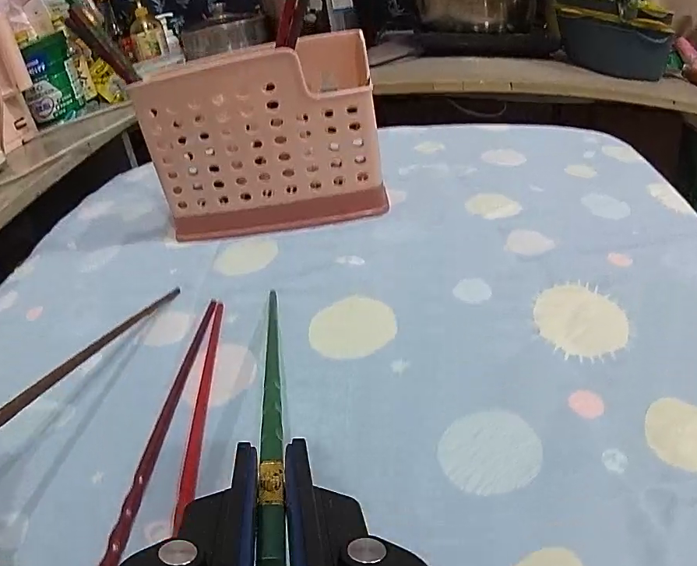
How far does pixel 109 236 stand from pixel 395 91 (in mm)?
453

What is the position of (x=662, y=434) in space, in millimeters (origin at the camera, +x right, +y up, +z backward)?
(159, -67, -194)

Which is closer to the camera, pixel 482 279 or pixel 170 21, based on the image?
pixel 482 279

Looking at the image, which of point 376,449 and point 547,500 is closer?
point 547,500

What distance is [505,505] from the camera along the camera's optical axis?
7.12 inches

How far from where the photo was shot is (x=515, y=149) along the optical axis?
49.4 centimetres

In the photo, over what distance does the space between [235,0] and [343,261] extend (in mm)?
1152

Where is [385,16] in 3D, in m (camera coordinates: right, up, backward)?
(0.122, 0.718, -1.160)

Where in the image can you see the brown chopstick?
(68, 369)

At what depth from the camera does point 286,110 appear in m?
0.343

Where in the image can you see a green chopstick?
(268, 377)

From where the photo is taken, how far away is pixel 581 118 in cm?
75.7

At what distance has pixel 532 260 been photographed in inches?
12.57

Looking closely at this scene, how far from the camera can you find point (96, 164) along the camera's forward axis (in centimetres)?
64.8

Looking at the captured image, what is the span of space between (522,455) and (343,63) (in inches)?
12.88

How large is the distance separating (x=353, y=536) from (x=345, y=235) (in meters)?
0.306

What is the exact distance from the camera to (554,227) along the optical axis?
13.83 inches

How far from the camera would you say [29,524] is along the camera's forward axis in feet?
0.609

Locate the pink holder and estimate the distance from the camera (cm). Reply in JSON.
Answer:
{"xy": [262, 135], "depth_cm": 35.4}

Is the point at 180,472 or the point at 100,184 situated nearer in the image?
the point at 180,472
